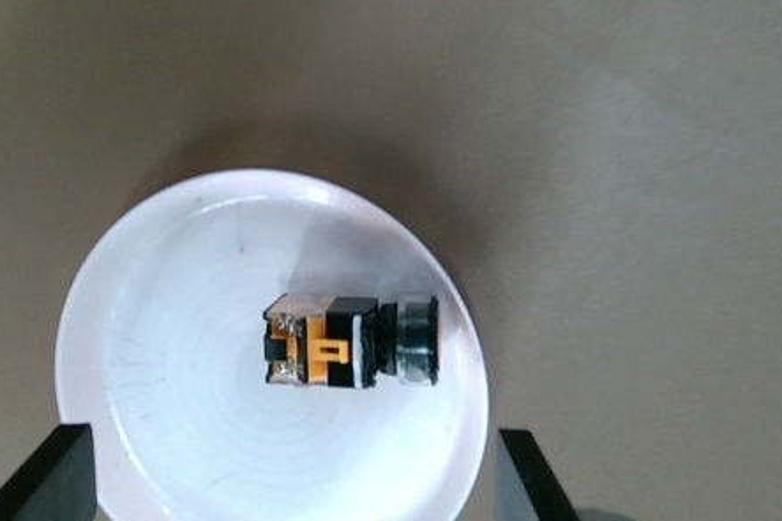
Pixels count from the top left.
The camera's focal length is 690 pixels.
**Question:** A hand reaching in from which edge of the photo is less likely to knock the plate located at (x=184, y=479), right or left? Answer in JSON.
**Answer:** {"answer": "right"}

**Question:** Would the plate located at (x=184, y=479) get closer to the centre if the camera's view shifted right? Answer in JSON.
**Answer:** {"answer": "no"}

